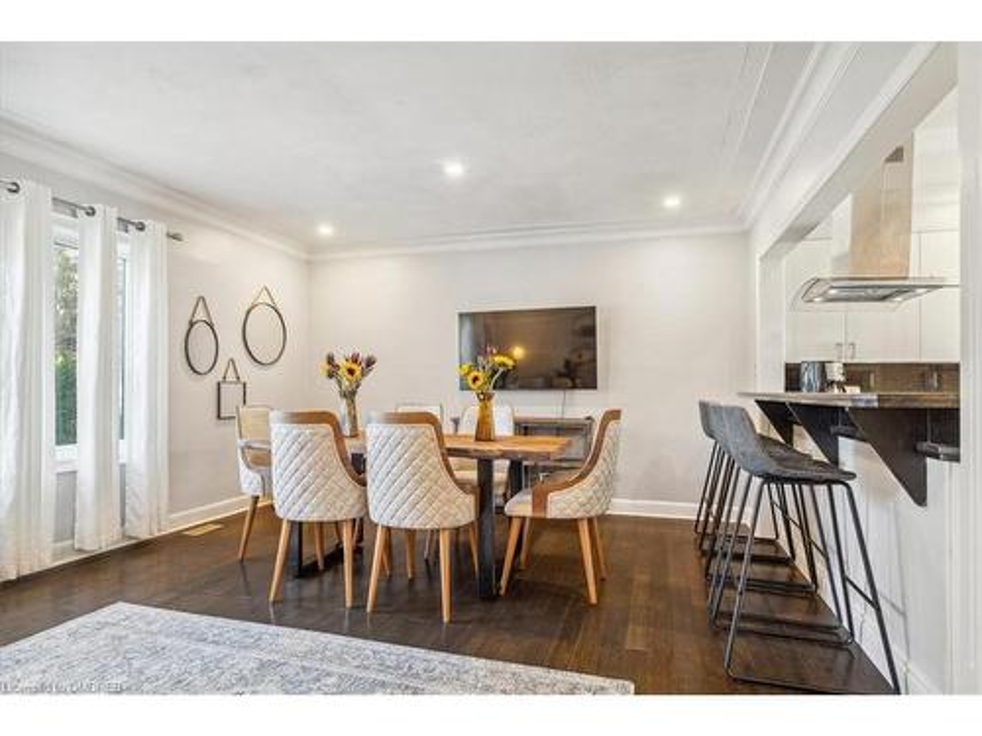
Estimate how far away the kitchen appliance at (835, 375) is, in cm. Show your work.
Opposite edges: (833, 361), (837, 393)
Actual size ≈ 19.0 cm
Size in the image = √((837 − 833)² + (393 − 361)²) = 32 px
Focal length ≈ 530 px
Distance = focal length × actual size ÷ size in the image = 530 × 19.0 ÷ 32 = 314.7 cm
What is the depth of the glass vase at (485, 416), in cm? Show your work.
Opposite edges: (484, 392), (484, 441)
Actual size ≈ 28.6 cm
Size in the image = 441 − 392 = 49 px
Distance = focal length × actual size ÷ size in the image = 530 × 28.6 ÷ 49 = 309.3 cm
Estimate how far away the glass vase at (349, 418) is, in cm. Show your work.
Opposite edges: (348, 394), (350, 437)
Actual size ≈ 27.0 cm
Size in the image = √((350 − 348)² + (437 − 394)²) = 43 px
Distance = focal length × actual size ÷ size in the image = 530 × 27.0 ÷ 43 = 332.8 cm
